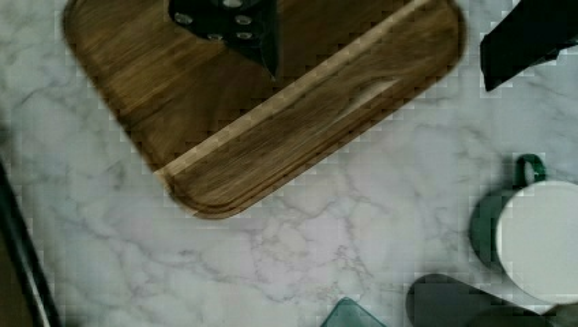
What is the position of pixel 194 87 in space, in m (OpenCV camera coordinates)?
(-0.115, -0.082, 0.480)

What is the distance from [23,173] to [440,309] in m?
0.47

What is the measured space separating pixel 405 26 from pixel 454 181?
0.19 m

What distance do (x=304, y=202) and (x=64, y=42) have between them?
335 mm

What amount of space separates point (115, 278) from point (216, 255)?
118 millimetres

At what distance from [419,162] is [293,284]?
0.20 meters

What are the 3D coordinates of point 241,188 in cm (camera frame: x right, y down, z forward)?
(-6.0, 3.3, 47.0)

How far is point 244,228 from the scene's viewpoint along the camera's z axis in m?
0.48

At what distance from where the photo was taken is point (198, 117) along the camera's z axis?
0.48 m

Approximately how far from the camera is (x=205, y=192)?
1.539ft

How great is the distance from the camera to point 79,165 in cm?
48.6

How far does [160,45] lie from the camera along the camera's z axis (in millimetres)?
485

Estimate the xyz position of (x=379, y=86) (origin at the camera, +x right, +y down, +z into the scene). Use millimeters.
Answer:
(96, -83, 478)

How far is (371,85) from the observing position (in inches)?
18.81

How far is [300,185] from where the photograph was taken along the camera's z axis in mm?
481

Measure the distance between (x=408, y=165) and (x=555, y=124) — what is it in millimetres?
175

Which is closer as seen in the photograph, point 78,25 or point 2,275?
point 2,275

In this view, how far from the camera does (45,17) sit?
0.49 metres

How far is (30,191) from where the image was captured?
19.12 inches
